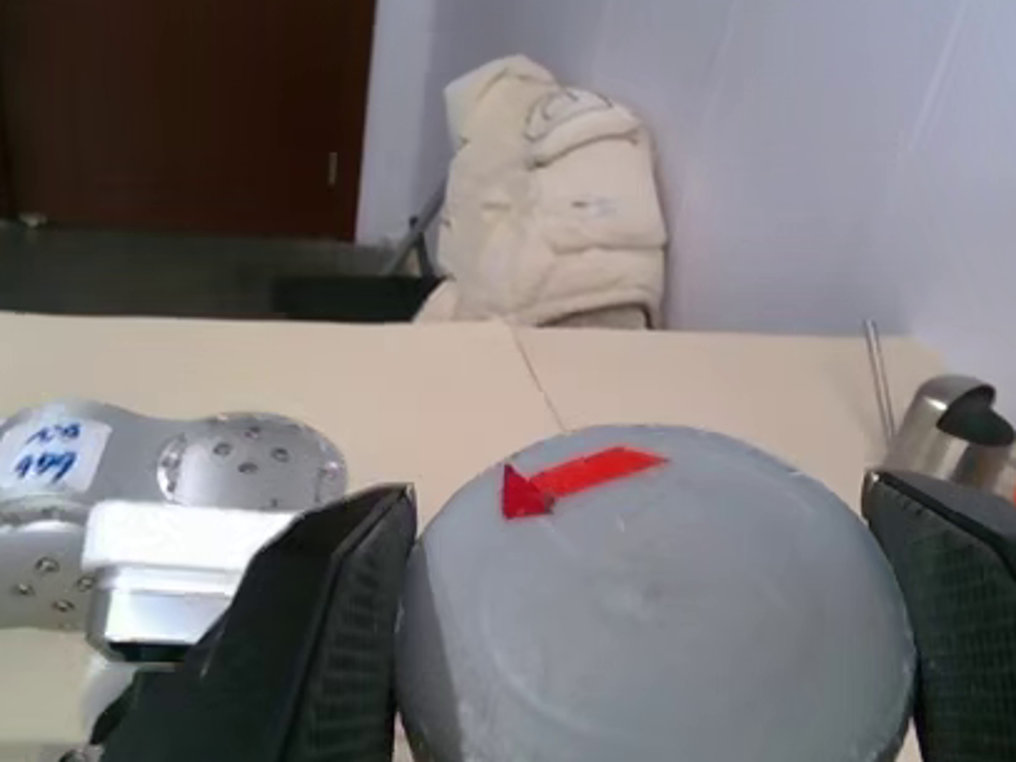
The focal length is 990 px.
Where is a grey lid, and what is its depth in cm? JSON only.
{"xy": [660, 670], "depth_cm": 8.3}
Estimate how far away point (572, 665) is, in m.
0.083
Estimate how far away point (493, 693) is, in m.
0.083
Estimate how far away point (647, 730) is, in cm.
7.9
